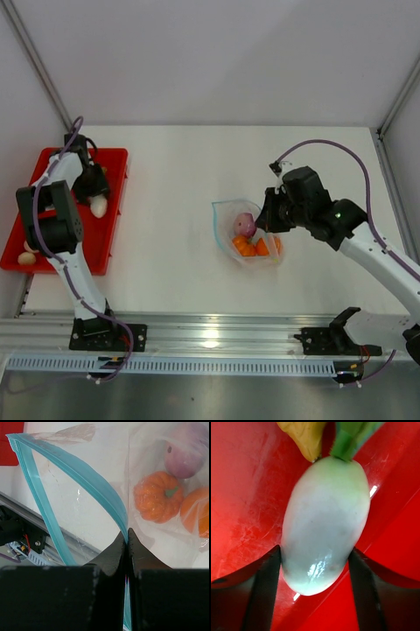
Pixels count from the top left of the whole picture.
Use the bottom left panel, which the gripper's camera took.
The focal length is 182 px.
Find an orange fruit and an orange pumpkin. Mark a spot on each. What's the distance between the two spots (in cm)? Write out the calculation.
Orange fruit: pixel (206, 511), depth ≈ 27.2 cm
Orange pumpkin: pixel (158, 497), depth ≈ 28.9 cm
Offset in the image plane ≈ 7.3 cm
Depth offset = 28.9 − 27.2 = 1.7 cm
Straight-line distance = √(offset in the image plane² + depth offset²) = √(7.3² + 1.7²) = 7.5 cm
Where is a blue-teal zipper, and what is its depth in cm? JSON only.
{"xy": [93, 483], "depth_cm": 11.5}
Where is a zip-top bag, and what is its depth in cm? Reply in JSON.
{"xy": [93, 450], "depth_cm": 37.6}
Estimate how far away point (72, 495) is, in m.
0.428
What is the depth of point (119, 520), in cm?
11.7
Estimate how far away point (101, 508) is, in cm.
39.7
